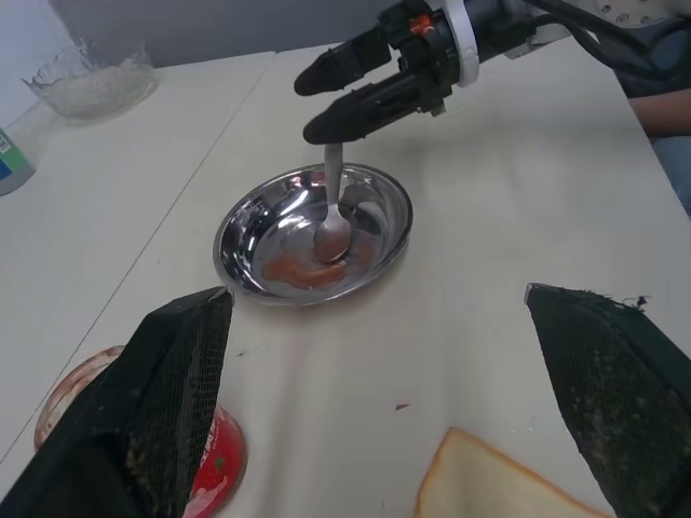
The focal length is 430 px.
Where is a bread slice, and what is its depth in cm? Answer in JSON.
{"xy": [471, 480], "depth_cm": 18.1}
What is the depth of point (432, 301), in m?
0.261
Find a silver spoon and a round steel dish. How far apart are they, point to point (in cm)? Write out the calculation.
Silver spoon: at (335, 232), depth ≈ 31.4 cm
Round steel dish: at (272, 223), depth ≈ 33.2 cm
Difference across the image ≈ 5.0 cm
Depth difference = 33.2 − 31.4 = 1.8 cm
Distance = √(difference across the image² + depth difference²) = √(5.0² + 1.8²) = 5.3 cm
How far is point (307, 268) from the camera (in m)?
0.302
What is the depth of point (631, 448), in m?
0.066
